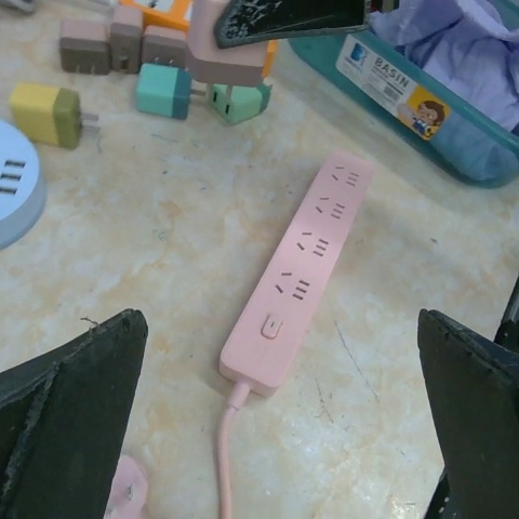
To grasp the pinkish-beige plug block at x=82, y=32, the jaws have to slide left.
The depth of the pinkish-beige plug block at x=82, y=32 is 16.1 in.
The photo places the pink power strip at x=267, y=334 at a depth of 12.0 in.
